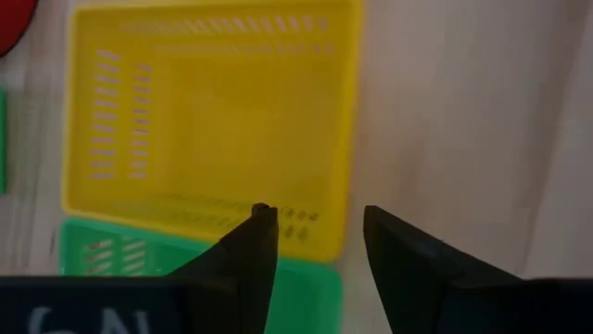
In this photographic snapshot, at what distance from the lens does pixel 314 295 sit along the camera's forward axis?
0.19 m

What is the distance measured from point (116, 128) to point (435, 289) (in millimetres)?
189

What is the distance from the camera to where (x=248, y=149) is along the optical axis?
0.19 meters

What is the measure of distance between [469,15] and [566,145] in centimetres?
9.0

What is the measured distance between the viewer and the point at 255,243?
0.07 meters

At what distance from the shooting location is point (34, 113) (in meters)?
0.24

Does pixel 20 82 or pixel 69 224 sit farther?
pixel 20 82

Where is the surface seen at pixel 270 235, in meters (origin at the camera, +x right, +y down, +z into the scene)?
(-0.008, 0.018, 0.085)

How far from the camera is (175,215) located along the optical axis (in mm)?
168

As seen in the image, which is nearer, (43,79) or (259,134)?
(259,134)

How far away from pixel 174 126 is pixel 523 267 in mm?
229

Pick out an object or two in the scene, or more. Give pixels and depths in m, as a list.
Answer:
- green basket [174,253]: 0.208 m
- yellow basket [208,121]: 0.197 m

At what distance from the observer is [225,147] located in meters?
0.20

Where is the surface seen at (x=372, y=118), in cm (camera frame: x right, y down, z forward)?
(4.4, -3.2, 18.3)

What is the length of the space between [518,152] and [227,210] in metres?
0.17

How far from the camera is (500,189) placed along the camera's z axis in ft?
0.55

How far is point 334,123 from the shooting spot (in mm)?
182

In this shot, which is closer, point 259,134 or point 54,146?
point 259,134
